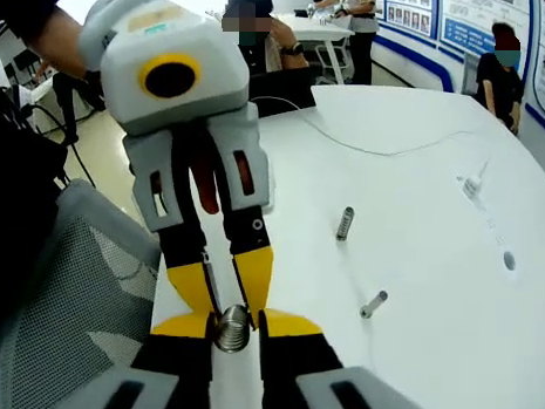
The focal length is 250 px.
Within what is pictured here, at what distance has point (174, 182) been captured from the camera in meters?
0.129

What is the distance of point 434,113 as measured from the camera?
24.61 inches

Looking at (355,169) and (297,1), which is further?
(297,1)

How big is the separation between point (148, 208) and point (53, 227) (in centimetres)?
19.8

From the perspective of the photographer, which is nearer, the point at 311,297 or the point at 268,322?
the point at 268,322

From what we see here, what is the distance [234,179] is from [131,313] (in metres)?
0.287

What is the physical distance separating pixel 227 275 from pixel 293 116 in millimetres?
436

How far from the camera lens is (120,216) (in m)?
0.291

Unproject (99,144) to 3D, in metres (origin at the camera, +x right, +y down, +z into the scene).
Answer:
(-1.773, -0.617, 2.038)

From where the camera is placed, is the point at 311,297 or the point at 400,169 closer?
the point at 311,297

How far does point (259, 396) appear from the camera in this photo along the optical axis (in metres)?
0.208

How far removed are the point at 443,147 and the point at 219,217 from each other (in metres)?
0.556

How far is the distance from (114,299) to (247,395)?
0.694 feet

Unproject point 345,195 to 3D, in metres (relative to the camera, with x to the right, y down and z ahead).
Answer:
(0.123, -0.015, 0.406)

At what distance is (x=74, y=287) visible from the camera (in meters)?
0.215

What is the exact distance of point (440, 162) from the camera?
462mm

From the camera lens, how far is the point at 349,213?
30.7 centimetres

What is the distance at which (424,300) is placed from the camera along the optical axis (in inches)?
10.76

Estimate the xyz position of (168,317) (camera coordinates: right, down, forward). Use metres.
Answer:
(-0.127, 0.145, 0.269)

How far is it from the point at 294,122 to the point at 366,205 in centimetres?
28.8

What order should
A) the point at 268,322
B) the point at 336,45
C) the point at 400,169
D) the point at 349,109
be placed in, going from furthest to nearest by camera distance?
the point at 336,45
the point at 349,109
the point at 400,169
the point at 268,322

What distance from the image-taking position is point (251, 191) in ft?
0.437

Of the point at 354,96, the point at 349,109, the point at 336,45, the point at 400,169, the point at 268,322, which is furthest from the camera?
the point at 336,45
